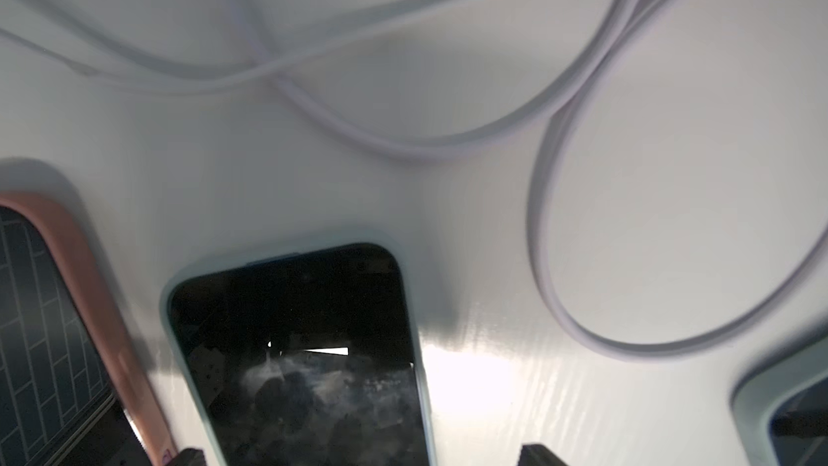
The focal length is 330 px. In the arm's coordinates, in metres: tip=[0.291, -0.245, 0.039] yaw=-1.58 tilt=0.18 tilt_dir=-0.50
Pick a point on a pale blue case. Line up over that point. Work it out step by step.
Pale blue case: pixel (299, 381)
Where the gripper would land: (362, 401)
Offset right in the picture ≈ -0.020 m
Offset up in the picture ≈ 0.008 m
Picture right, in the arm's axes = (cos(yaw), sin(yaw)) = (cos(-1.58), sin(-1.58)) = (-0.009, -1.000)
Picture up, in the arm's axes = (-sin(yaw), cos(yaw)) = (1.000, -0.009)
Move = offset right × picture right + offset up × picture up = -0.020 × (-0.009, -1.000) + 0.008 × (1.000, -0.009) = (0.008, 0.020) m
New position = tip + move = (0.291, -0.245) + (0.008, 0.020) = (0.299, -0.225) m
Distance to move = √(0.008² + 0.020²) = 0.022 m
Lined up before moving (within 0.02 m)? 0.022 ≥ 0.02, so no
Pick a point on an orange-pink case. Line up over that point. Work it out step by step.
Orange-pink case: pixel (1, 355)
Where the gripper would land: (362, 401)
Offset right in the picture ≈ -0.102 m
Offset up in the picture ≈ 0.023 m
Picture right, in the arm's axes = (cos(yaw), sin(yaw)) = (cos(-1.58), sin(-1.58)) = (-0.009, -1.000)
Picture up, in the arm's axes = (-sin(yaw), cos(yaw)) = (1.000, -0.009)
Move = offset right × picture right + offset up × picture up = -0.102 × (-0.009, -1.000) + 0.023 × (1.000, -0.009) = (0.024, 0.102) m
New position = tip + move = (0.291, -0.245) + (0.024, 0.102) = (0.315, -0.143) m
Distance to move = √(0.024² + 0.102²) = 0.105 m
Lined up before moving (within 0.02 m)? 0.105 ≥ 0.02, so no
